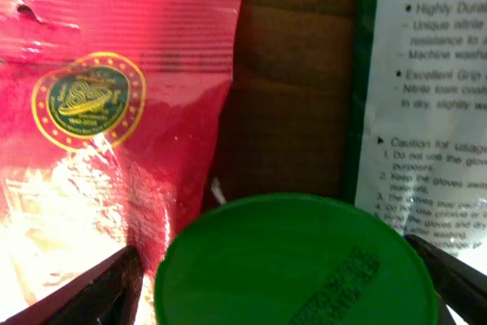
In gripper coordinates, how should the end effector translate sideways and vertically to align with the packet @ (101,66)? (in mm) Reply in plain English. In the gripper's frame, pointing the fingers straight at the packet @ (101,66) calls for a shift of 42 millimeters left and 60 millimeters up.
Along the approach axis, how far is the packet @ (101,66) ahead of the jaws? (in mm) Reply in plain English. In the gripper's forward direction, the gap from the tips to the packet @ (101,66) measures 8 millimeters.
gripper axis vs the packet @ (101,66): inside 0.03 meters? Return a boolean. false
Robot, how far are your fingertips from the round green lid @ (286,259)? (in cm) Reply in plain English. The Euclidean distance from the gripper fingertips to the round green lid @ (286,259) is 2.7 centimeters.
